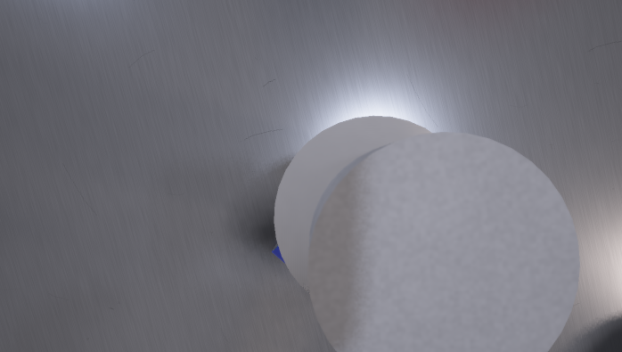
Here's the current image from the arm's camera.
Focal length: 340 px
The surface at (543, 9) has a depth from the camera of 170 mm.
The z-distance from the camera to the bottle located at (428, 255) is 37 mm.
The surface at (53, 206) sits 173 mm from the camera.
